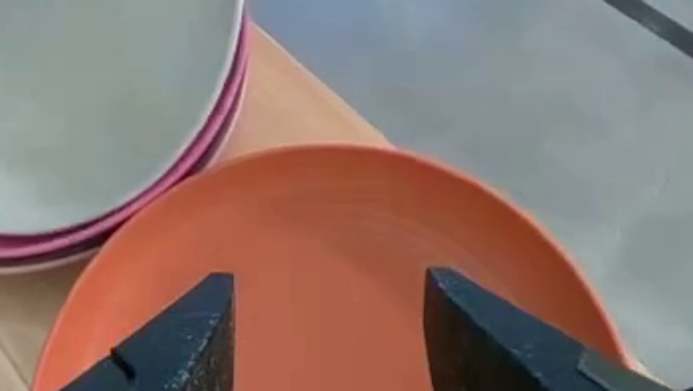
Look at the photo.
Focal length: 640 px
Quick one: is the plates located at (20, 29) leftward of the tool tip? yes
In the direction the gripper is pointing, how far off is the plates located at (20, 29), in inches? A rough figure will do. 9 inches
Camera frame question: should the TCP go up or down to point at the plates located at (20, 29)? up
